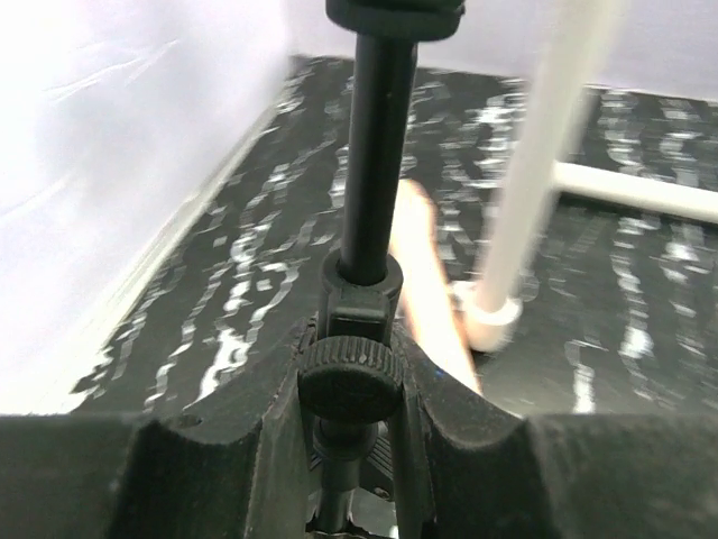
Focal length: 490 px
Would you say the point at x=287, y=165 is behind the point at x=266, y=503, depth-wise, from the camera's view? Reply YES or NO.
YES
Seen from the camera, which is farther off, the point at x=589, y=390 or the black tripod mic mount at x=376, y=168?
The point at x=589, y=390
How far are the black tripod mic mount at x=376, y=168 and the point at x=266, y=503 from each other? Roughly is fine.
Around 6 cm
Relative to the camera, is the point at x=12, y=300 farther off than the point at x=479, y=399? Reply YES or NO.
YES
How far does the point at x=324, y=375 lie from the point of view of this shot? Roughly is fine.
Around 10 cm
